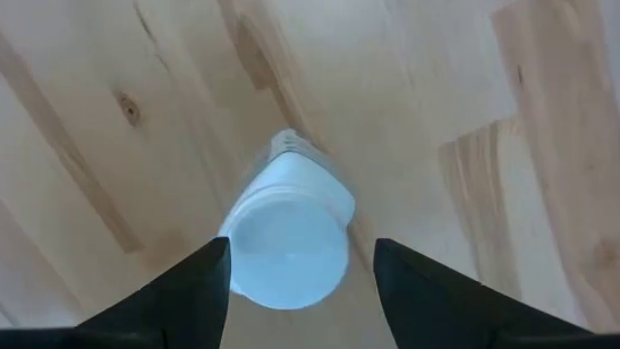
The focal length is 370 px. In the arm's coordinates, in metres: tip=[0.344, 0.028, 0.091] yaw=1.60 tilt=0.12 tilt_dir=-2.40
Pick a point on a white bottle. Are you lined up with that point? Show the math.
White bottle: pixel (291, 213)
Spot straight below the gripper: (304, 249)
Gap right in the picture: about -0.005 m
Gap up in the picture: about 0.011 m
Picture right, in the arm's axes = (cos(yaw), sin(yaw)) = (cos(1.60), sin(1.60)) = (-0.029, 1.000)
Picture up, in the arm's axes = (-sin(yaw), cos(yaw)) = (-1.000, -0.029)
Move = gap right * picture right + gap up * picture up = -0.005 * (-0.029, 1.000) + 0.011 * (-1.000, -0.029) = (-0.011, -0.005) m
Target = tip + move = (0.344, 0.028) + (-0.011, -0.005) = (0.333, 0.023) m
Distance to move = sqrt((-0.011)^2 + (-0.005)^2) = 0.012 m
Lined up (within 0.02 m)? 0.012 < 0.02, so yes
